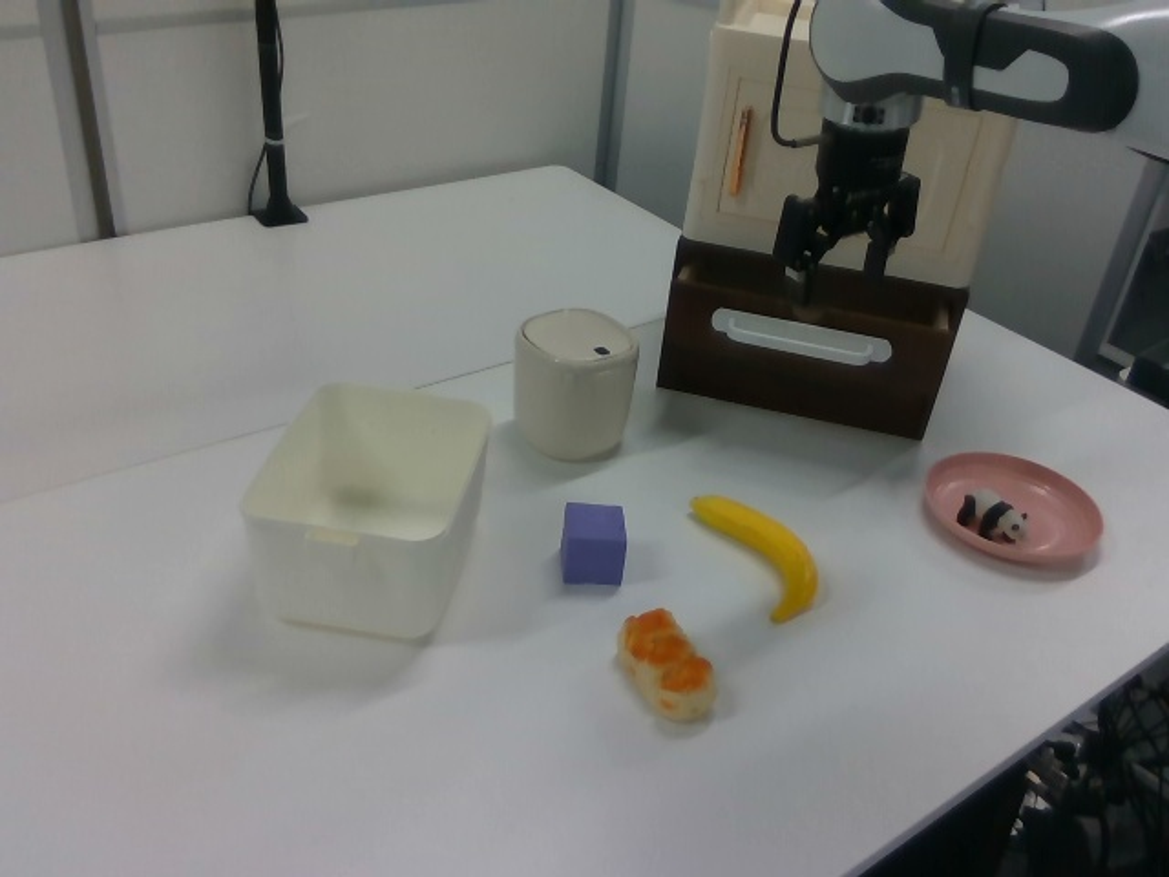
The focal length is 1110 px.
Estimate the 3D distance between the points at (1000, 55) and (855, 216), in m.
0.299
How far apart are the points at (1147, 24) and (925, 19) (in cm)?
14.0
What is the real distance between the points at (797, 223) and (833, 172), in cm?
5.3
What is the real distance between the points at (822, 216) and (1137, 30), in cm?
36.2
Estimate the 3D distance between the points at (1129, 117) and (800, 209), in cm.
33.7
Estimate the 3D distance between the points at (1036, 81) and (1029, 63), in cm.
1.2
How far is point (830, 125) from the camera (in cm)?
97.4
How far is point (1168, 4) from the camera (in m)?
0.659
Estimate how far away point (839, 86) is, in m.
0.814
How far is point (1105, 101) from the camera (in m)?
0.662
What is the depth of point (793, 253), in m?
0.991
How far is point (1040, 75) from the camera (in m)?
0.685
